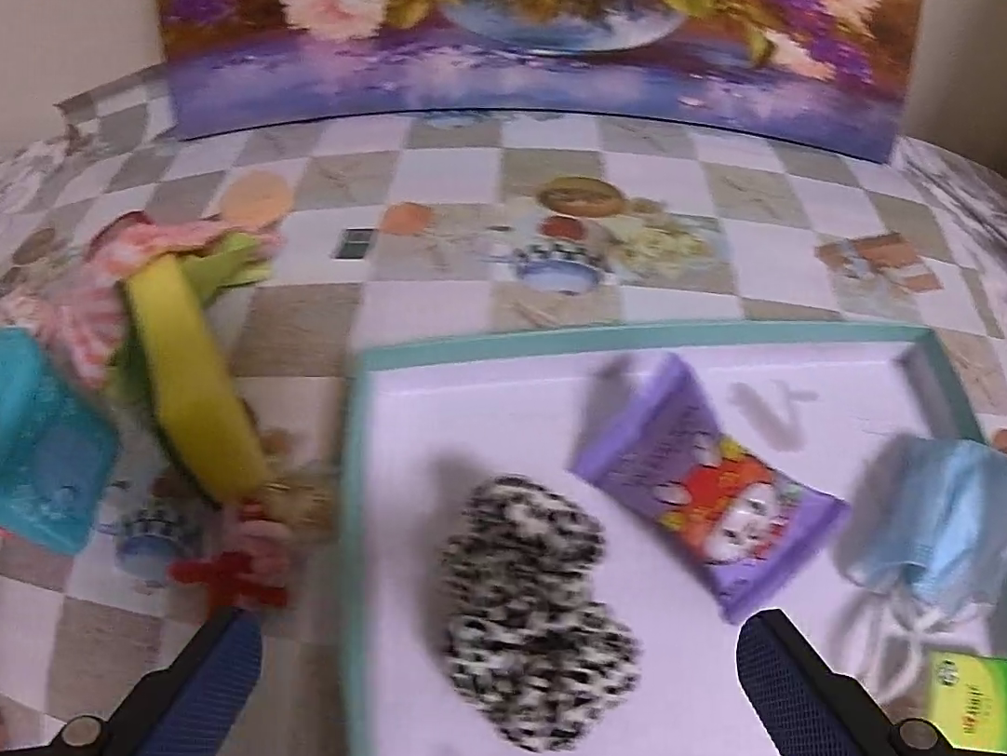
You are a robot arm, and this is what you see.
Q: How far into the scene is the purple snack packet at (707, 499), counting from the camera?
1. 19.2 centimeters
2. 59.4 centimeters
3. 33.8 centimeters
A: 1. 19.2 centimeters
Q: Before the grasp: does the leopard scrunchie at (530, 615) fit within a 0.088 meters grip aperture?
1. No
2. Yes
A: 2. Yes
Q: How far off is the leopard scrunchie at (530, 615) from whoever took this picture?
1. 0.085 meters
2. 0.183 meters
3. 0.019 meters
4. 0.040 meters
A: 2. 0.183 meters
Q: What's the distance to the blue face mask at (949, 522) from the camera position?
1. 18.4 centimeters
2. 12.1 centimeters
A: 1. 18.4 centimeters
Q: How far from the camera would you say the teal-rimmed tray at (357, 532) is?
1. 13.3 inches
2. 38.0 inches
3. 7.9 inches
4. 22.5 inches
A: 3. 7.9 inches
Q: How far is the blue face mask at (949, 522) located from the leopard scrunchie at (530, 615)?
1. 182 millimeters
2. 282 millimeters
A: 1. 182 millimeters
